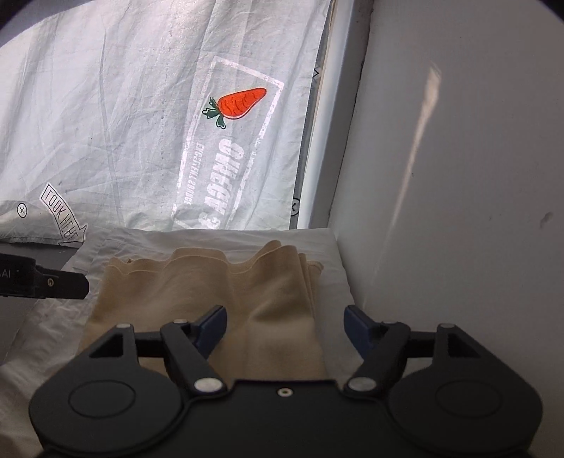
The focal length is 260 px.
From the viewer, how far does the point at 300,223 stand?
1.156ft

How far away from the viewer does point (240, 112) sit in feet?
0.813

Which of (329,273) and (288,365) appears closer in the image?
(288,365)

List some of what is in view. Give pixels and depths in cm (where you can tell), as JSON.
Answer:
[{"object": "white wall", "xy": [458, 176], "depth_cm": 12.4}, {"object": "tan folded garment", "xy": [218, 299]}]

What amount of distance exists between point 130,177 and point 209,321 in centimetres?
28.2

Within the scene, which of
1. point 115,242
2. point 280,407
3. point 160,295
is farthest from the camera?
point 115,242

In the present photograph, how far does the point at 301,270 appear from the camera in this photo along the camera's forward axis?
0.642 ft

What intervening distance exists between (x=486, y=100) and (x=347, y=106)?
19.6 centimetres

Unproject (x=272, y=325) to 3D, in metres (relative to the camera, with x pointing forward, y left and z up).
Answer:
(0.162, 0.010, -0.051)

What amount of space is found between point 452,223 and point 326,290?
0.117 metres

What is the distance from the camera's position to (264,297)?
0.182 metres

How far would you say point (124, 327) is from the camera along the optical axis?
0.261 ft

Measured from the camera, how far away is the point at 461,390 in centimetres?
4.6

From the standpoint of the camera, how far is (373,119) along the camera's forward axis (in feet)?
0.744

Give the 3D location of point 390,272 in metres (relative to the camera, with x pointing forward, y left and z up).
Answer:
(0.196, -0.081, -0.022)

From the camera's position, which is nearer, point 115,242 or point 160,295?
point 160,295

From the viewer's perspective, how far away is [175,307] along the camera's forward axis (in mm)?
147

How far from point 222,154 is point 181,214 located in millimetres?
103
